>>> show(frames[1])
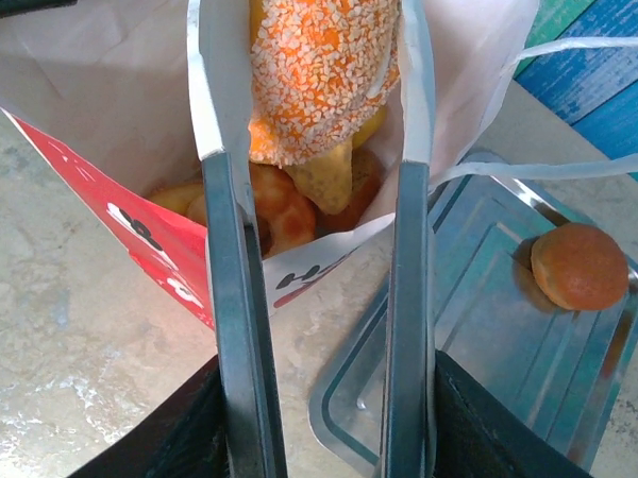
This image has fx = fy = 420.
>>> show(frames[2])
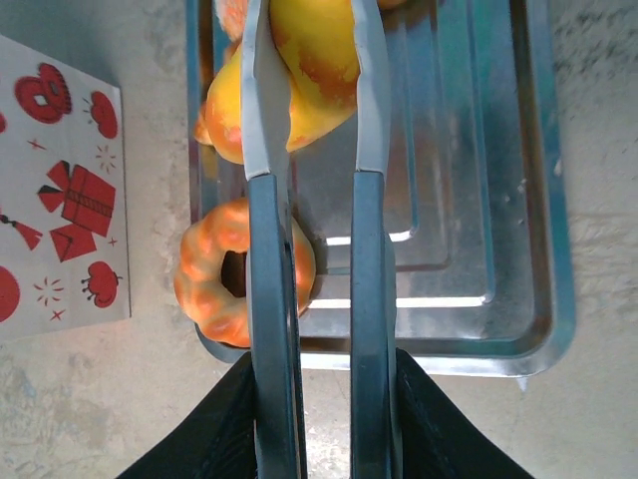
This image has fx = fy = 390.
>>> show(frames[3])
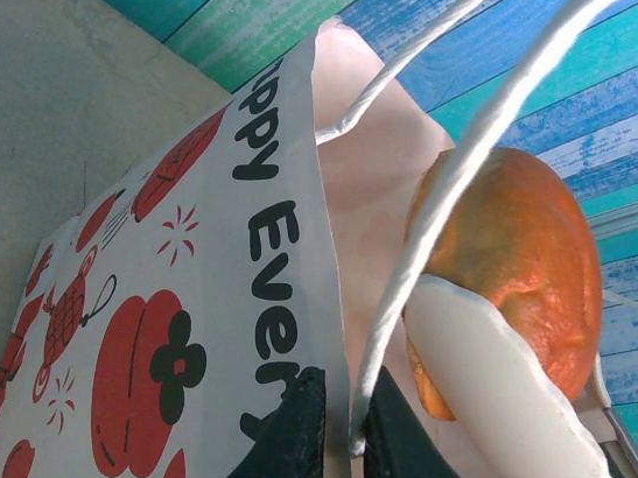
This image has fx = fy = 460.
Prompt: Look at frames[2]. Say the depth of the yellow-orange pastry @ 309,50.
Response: Around 129 millimetres.

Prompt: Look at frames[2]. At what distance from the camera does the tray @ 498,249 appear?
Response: It's 244 millimetres away.

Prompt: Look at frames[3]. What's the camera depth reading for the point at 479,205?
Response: Somewhere near 122 millimetres.

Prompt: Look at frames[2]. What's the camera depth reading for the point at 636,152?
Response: The point at 636,152 sits about 222 millimetres away.

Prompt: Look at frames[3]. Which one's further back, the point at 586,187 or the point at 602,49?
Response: Probably the point at 586,187.

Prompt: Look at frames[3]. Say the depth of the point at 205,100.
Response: About 488 millimetres from the camera.

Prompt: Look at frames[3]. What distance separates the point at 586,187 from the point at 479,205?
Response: It's about 758 millimetres.

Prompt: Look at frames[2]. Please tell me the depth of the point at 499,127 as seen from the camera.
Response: The camera is 246 millimetres from the point at 499,127.

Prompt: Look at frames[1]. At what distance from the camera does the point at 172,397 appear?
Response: The depth is 72 millimetres.

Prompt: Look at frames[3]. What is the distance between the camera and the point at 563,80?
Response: It's roughly 548 millimetres from the lens.

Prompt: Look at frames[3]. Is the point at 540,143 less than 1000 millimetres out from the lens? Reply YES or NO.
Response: YES

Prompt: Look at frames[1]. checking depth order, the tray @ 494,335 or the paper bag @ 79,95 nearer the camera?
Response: Closer: the paper bag

